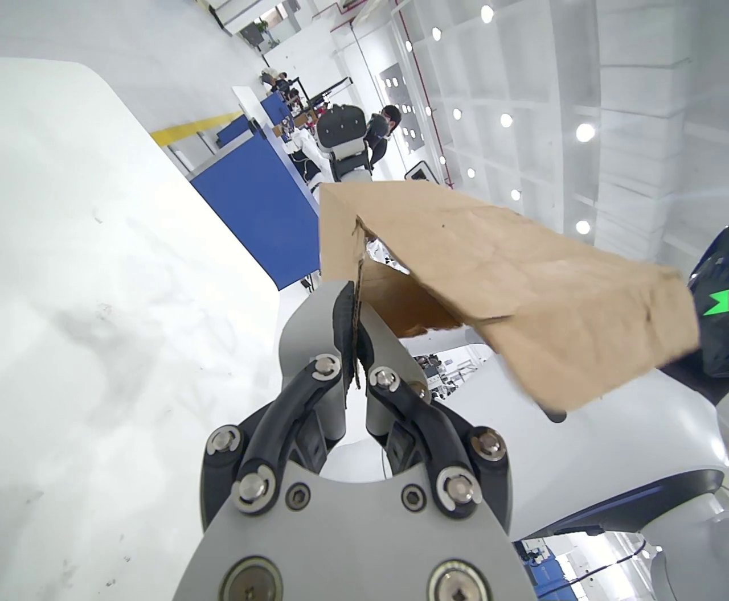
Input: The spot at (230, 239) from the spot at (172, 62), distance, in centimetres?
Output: The distance is about 335.6 cm.
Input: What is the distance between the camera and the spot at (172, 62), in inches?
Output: Somewhere near 99.7 in.
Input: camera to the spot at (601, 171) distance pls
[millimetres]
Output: It's roughly 4255 mm from the lens.
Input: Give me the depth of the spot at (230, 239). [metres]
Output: It's about 0.643 m away.
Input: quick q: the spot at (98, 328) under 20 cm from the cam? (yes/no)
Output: no
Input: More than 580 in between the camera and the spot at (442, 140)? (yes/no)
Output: no
